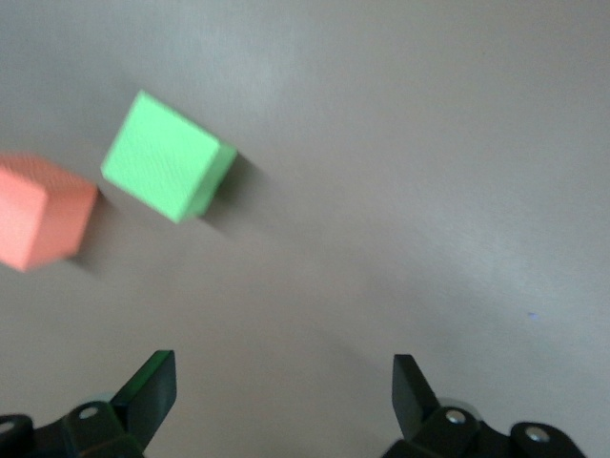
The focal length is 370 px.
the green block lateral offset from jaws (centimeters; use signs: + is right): -8.6
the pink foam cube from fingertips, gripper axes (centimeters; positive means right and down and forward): -17.1, -7.6, 9.8
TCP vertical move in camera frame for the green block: up
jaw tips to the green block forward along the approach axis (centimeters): 8.9
